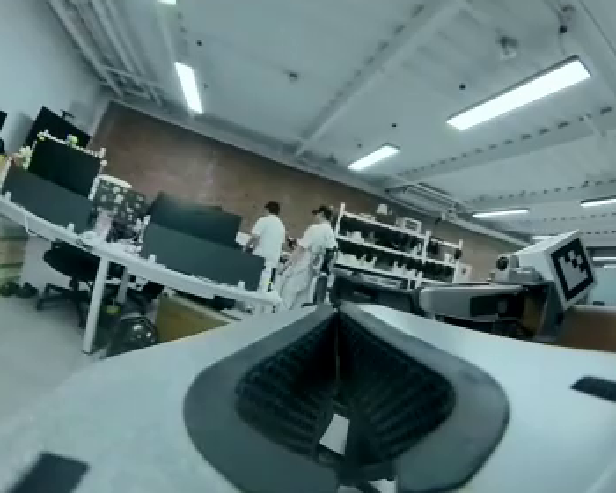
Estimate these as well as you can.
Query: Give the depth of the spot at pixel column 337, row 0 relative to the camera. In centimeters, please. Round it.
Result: Maybe 139 cm.
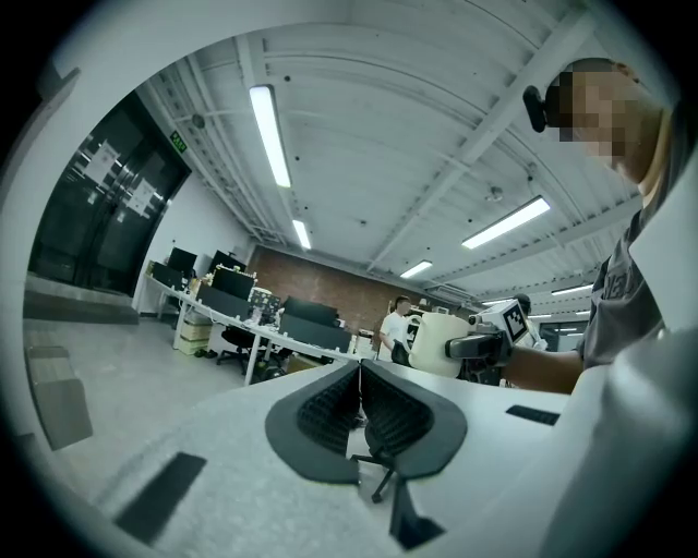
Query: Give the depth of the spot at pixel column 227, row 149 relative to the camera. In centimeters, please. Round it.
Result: Maybe 161 cm.
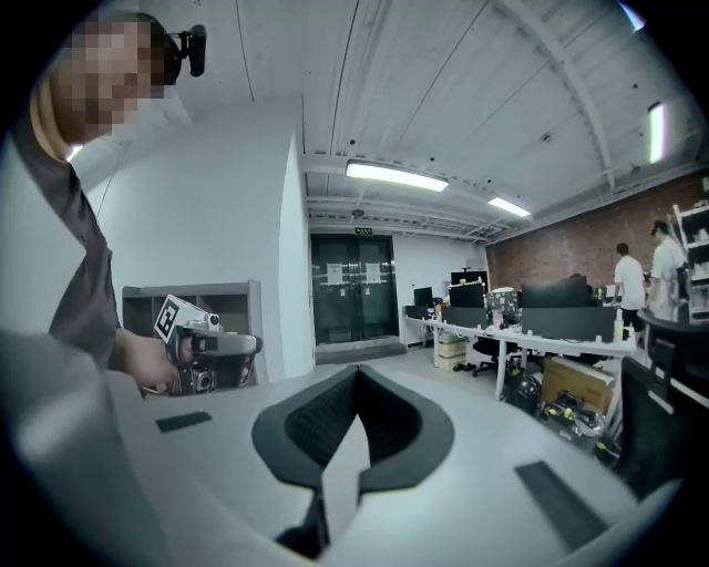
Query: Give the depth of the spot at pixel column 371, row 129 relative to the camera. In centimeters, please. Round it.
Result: Maybe 136 cm.
